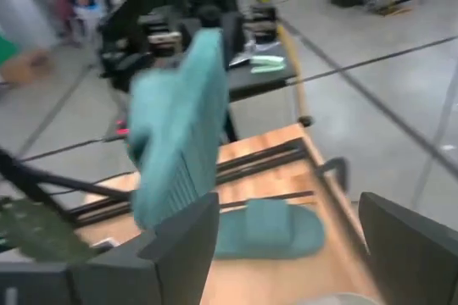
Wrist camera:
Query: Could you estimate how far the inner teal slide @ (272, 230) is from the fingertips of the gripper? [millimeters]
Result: about 360 mm
